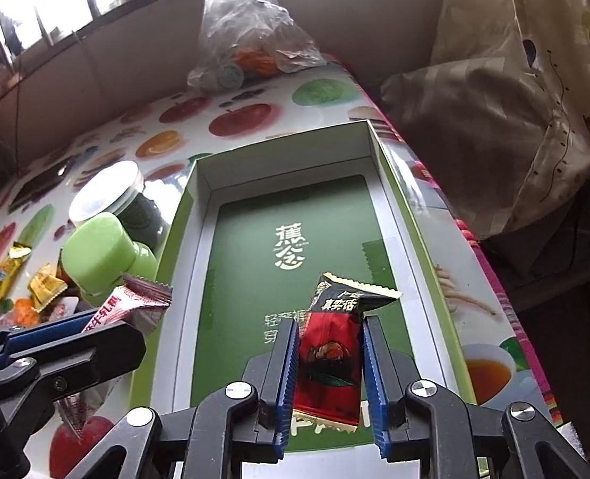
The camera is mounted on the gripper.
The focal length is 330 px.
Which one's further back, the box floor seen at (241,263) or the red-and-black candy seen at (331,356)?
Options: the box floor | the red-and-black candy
the box floor
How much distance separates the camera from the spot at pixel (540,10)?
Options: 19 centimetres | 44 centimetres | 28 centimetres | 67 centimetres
28 centimetres
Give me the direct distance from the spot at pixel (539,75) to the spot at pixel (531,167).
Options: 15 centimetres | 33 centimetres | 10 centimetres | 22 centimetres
15 centimetres
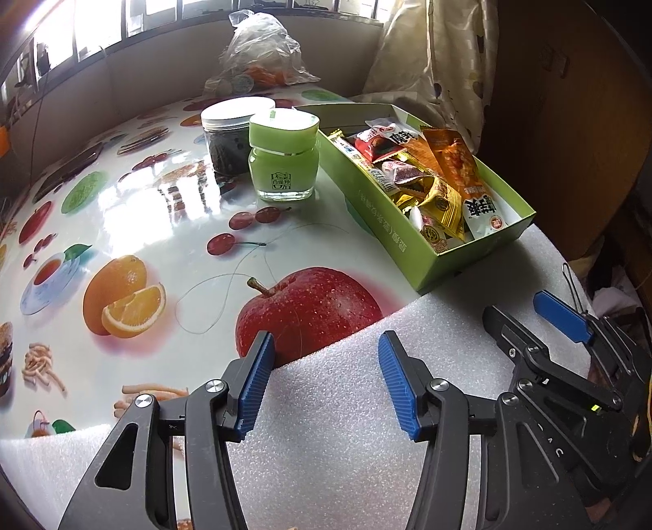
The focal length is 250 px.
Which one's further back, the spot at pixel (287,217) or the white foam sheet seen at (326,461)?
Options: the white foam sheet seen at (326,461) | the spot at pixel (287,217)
the spot at pixel (287,217)
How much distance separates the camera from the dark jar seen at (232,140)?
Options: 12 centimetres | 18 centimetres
18 centimetres
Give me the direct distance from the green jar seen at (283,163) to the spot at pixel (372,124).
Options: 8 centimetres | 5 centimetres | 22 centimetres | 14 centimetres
14 centimetres
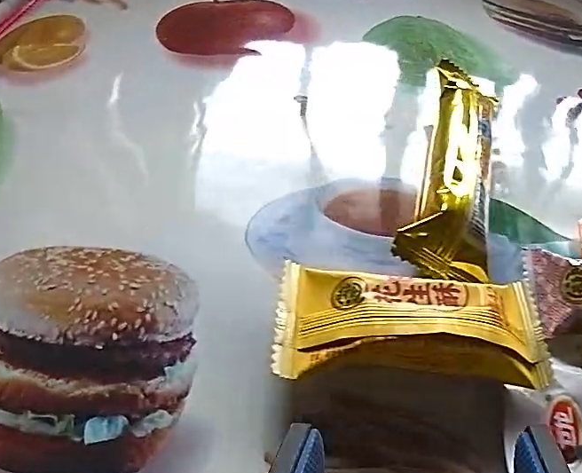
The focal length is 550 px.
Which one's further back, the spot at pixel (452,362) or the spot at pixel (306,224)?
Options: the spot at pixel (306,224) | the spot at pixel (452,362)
the spot at pixel (306,224)
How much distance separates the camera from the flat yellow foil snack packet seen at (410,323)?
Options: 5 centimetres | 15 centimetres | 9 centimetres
15 centimetres
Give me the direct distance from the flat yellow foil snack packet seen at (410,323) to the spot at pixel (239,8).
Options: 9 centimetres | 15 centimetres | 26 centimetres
26 centimetres
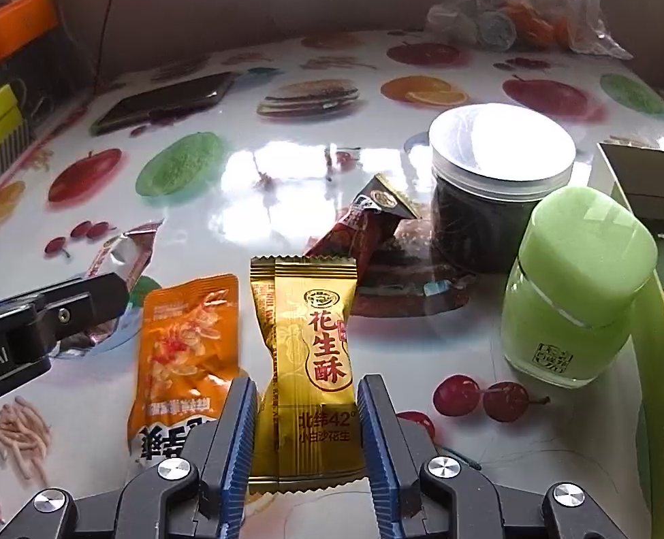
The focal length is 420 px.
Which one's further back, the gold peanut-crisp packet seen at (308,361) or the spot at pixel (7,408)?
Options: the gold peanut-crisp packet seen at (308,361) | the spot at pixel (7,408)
the spot at pixel (7,408)
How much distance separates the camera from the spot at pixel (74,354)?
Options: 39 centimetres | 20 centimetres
20 centimetres
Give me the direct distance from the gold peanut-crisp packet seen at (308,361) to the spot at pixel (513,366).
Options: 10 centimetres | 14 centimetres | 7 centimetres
10 centimetres
